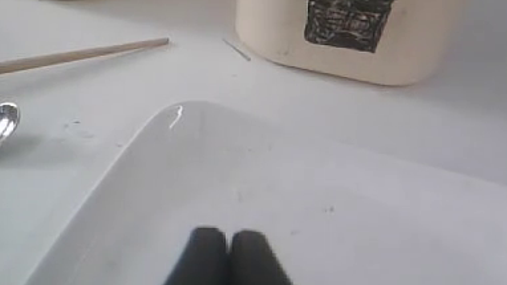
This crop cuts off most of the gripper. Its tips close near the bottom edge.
Input: What is the forward (approach-axis) distance from the jaw tips to the white plate at [439, 275]? (Unit: cm) Round it.
Output: Approx. 18 cm.
Input: Looking at the image, how far left or right of the fingertips is the white plate at [439, 275]? (Unit: cm) Round it.
Output: 11 cm to the right.
